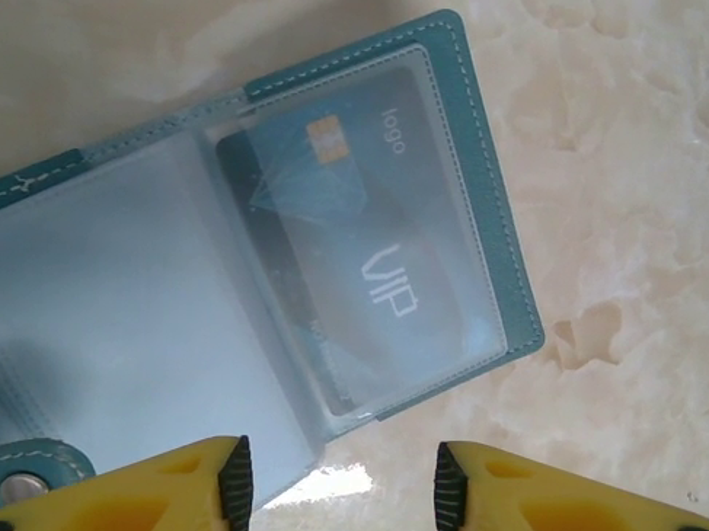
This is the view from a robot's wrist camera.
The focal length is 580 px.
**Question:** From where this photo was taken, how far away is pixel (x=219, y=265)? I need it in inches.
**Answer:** 5.4 inches.

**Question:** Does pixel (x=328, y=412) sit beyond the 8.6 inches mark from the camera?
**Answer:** Nope.

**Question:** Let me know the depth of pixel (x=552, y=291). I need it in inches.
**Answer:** 8.5 inches.

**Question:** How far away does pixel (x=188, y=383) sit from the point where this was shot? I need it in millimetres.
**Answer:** 138 millimetres.

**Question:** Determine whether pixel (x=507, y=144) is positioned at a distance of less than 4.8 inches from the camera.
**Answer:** Nope.

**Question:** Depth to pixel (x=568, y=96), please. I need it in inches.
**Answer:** 8.1 inches.

